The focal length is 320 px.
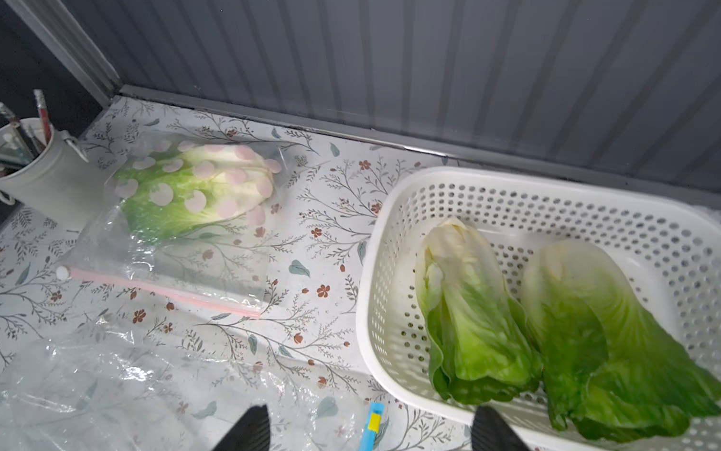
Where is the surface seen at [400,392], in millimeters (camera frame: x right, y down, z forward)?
(34, 131, 264)

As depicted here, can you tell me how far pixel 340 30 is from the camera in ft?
1.41

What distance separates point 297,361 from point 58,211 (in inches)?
14.55

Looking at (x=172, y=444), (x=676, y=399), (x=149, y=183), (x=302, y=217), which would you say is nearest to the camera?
(x=676, y=399)

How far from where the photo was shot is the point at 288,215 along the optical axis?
468mm

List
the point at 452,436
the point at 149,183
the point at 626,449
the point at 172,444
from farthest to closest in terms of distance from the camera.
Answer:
1. the point at 149,183
2. the point at 172,444
3. the point at 452,436
4. the point at 626,449

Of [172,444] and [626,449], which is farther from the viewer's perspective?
[172,444]

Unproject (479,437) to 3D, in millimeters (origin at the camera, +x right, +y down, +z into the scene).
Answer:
(34, 56, 88)

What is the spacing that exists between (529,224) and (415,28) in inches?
10.14

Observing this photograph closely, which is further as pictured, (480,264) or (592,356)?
(480,264)

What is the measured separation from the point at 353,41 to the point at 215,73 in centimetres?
26.3

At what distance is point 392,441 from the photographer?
0.32m

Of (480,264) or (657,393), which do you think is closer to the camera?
(657,393)

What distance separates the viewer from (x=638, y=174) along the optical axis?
0.44 metres

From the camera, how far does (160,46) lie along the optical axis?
21.80 inches

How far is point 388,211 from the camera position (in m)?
0.35

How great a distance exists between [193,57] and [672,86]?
654 millimetres

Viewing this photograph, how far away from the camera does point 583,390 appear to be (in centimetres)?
23.7

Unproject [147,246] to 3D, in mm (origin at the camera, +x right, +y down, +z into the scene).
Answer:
(-260, 25, 405)

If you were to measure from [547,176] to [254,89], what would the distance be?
19.04 inches

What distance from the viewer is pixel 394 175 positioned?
0.48 m

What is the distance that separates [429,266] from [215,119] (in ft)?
1.51

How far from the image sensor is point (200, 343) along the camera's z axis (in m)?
0.39
